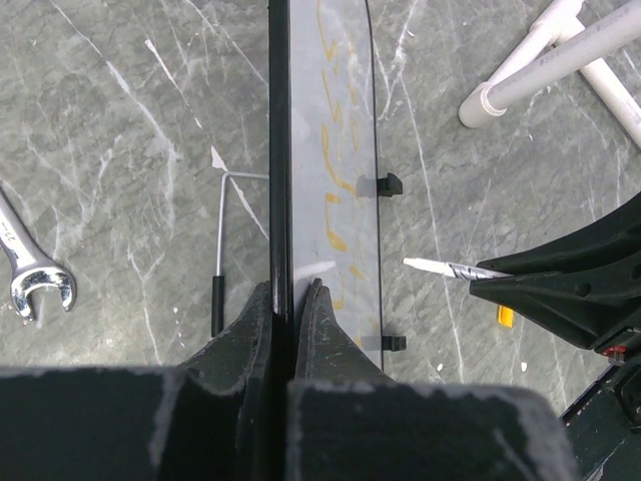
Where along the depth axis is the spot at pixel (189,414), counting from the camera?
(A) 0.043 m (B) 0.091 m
A
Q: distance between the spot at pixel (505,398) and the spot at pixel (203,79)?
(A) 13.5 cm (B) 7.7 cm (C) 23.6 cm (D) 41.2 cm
D
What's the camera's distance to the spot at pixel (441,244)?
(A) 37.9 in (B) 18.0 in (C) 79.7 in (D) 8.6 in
B
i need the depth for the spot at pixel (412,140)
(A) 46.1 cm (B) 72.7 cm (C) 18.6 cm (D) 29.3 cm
A
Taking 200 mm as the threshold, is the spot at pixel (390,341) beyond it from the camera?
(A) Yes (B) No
A
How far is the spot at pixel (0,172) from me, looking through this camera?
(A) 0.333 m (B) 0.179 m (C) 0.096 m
A
